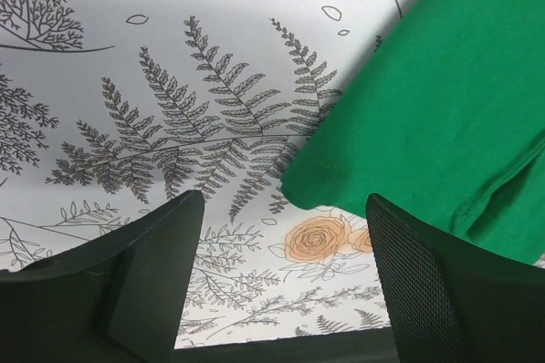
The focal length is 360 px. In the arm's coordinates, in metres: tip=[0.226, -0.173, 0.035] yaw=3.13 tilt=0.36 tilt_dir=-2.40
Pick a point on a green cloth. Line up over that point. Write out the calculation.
Green cloth: pixel (467, 98)
Where the gripper would land: (269, 167)
Gap right in the image ≈ 0.093 m
Gap up in the image ≈ 0.027 m
Image right, in the arm's axes = (cos(yaw), sin(yaw)) = (cos(3.13), sin(3.13)) = (-1.000, 0.012)
Image up, in the arm's axes = (-sin(yaw), cos(yaw)) = (-0.012, -1.000)
Move = gap right × image right + gap up × image up = 0.093 × (-1.000, 0.012) + 0.027 × (-0.012, -1.000) = (-0.093, -0.026) m
New position = tip + move = (0.226, -0.173) + (-0.093, -0.026) = (0.133, -0.199) m
Length of the move = √((-0.093)² + (-0.026)²) = 0.097 m
Lined up already (within 0.02 m)? 0.097 ≥ 0.02, so no
